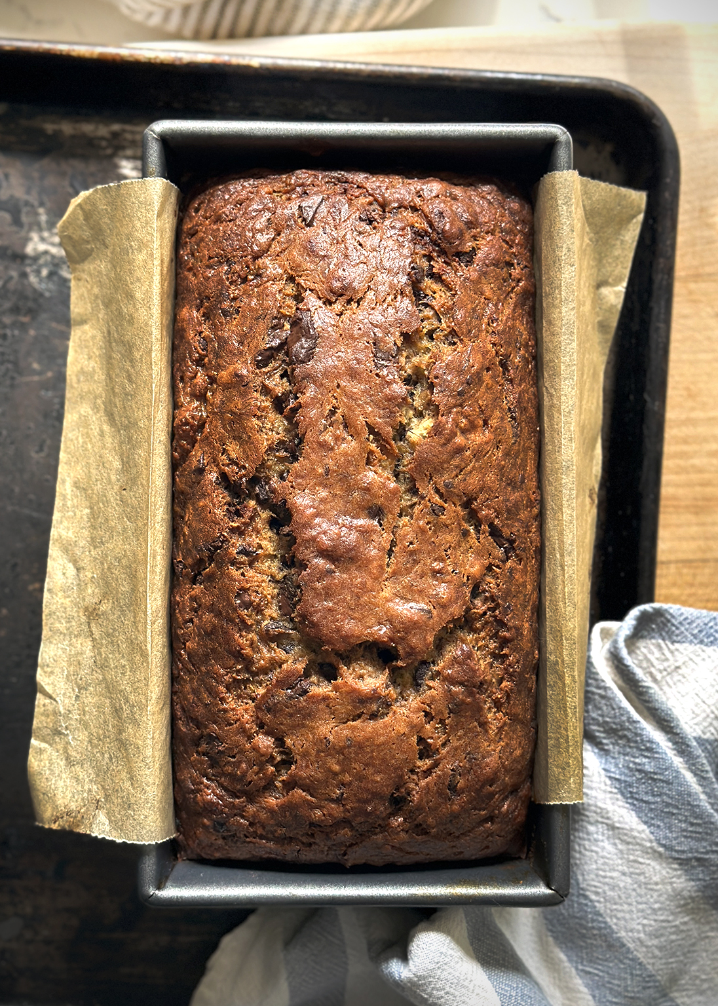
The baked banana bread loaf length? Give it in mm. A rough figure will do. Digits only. 205
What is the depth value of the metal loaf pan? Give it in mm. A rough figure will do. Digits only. 343
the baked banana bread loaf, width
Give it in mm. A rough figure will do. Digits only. 106
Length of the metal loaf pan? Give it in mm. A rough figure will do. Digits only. 235
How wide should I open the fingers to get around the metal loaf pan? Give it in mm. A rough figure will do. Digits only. 129
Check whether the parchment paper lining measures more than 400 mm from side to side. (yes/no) no
